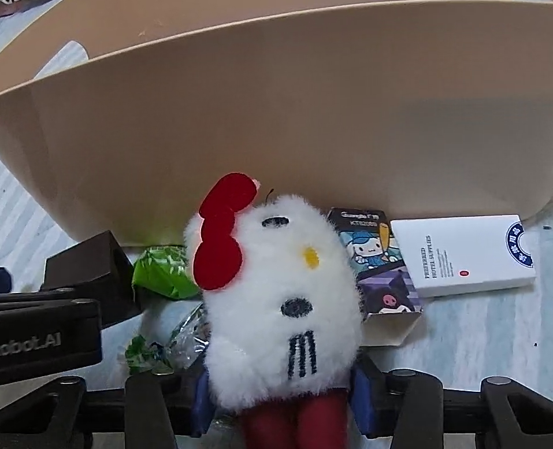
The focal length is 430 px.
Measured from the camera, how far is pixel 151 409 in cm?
7.7

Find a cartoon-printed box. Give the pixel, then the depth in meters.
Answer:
(377,266), 0.160 meters

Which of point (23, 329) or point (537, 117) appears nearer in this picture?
point (23, 329)

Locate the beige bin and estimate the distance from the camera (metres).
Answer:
(289, 97), 0.136 metres

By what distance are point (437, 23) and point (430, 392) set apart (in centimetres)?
9.9

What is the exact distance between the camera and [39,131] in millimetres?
156

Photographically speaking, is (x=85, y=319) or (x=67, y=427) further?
(x=85, y=319)

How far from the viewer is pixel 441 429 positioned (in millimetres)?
68

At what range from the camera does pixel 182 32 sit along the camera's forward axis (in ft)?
1.028

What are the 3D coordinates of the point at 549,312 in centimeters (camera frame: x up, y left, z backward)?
(-3.6, -11.7, -15.6)

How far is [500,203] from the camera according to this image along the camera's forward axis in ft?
0.563

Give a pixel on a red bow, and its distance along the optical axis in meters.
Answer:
(219, 262), 0.119 meters

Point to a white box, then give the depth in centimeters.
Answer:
(469, 263), 16.5 centimeters

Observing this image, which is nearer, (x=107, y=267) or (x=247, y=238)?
(x=247, y=238)

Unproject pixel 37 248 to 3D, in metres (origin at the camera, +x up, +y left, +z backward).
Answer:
(-0.013, 0.154, -0.249)

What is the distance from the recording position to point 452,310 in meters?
0.168

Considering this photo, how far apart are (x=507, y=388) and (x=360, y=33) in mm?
101

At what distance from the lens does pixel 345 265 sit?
121 millimetres

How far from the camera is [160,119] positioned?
0.482 ft

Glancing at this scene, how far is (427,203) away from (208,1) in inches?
9.13

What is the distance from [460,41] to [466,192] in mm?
72
